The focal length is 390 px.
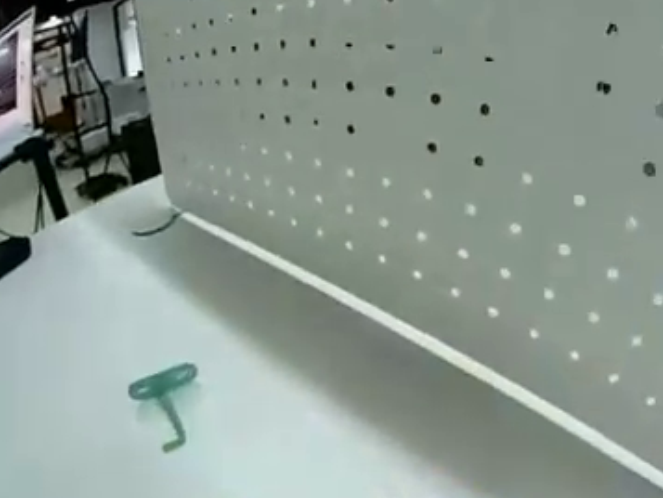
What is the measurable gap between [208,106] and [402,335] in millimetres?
234

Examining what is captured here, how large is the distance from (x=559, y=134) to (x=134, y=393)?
0.253 m

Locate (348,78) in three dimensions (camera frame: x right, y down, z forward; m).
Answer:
(0.010, -0.095, 0.204)

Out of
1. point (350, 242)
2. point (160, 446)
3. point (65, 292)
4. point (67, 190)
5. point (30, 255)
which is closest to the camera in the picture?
point (160, 446)

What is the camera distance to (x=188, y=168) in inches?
14.36

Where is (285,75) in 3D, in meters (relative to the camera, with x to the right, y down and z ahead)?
(-0.028, -0.112, 0.233)

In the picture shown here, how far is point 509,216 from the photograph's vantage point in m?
0.173

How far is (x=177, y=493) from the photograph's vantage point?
154 millimetres

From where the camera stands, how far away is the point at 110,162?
11.525ft

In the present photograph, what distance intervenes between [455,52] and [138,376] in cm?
25.7

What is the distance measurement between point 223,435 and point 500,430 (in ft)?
0.504

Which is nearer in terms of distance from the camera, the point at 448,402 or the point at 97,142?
the point at 448,402

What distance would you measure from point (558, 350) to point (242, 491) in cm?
17.7

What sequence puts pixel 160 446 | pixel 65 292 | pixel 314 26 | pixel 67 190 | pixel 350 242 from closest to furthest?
pixel 160 446, pixel 314 26, pixel 350 242, pixel 65 292, pixel 67 190

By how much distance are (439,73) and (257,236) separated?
21.0cm

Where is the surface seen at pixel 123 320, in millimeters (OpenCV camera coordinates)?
(-161, 50, 270)

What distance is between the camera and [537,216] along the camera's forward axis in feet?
0.535

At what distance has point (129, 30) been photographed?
15.597 ft

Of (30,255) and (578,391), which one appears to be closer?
(578,391)

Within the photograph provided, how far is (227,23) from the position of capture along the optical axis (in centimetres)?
24.3

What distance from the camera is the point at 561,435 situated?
17.9cm

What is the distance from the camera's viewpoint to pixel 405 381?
0.718ft

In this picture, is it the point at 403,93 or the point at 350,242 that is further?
the point at 350,242
